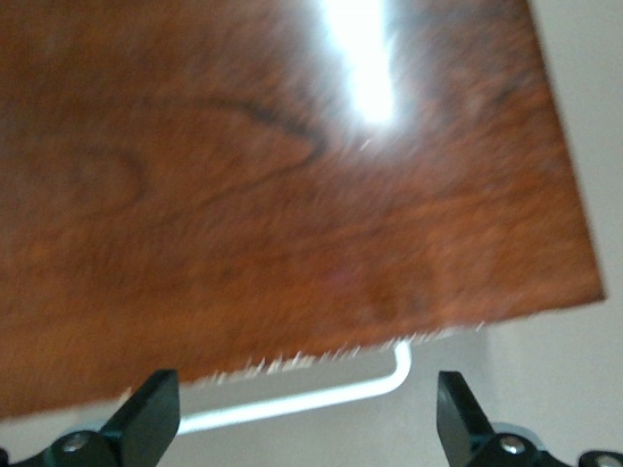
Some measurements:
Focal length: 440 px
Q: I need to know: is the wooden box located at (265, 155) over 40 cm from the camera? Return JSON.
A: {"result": false}
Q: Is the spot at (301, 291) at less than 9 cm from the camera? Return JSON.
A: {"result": false}
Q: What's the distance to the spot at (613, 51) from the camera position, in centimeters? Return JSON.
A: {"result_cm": 40.7}
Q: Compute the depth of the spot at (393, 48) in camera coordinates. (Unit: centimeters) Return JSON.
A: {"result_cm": 21.1}
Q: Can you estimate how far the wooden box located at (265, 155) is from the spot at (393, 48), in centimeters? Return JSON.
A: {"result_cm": 8.1}
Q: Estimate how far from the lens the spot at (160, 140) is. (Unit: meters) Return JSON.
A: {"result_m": 0.219}
